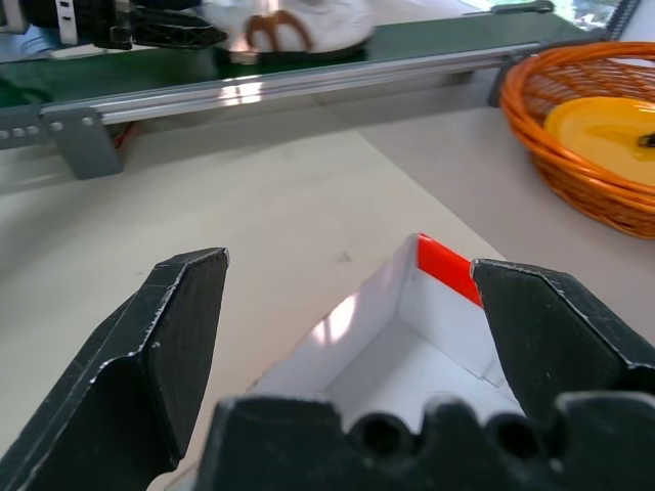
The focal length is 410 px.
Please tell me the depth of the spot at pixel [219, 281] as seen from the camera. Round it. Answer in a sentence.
From where the picture was taken, the spot at pixel [219, 281] is about 10 centimetres away.
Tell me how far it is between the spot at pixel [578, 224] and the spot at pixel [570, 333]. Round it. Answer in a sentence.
Measured point to point, the spot at pixel [578, 224] and the spot at pixel [570, 333] are 32 centimetres apart.
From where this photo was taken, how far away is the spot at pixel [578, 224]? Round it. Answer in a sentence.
In this image, the depth of the spot at pixel [578, 224] is roughly 33 centimetres.
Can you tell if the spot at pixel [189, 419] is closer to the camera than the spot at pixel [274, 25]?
yes
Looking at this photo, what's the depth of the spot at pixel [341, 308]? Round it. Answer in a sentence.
Measured from the camera, the spot at pixel [341, 308] is 18 centimetres away.
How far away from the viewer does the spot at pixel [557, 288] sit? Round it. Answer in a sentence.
Relative to the camera, the spot at pixel [557, 288] sits at a depth of 7 centimetres.
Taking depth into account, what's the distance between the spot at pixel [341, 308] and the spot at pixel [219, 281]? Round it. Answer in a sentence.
The vector from the spot at pixel [341, 308] to the spot at pixel [219, 281] has a length of 9 centimetres.
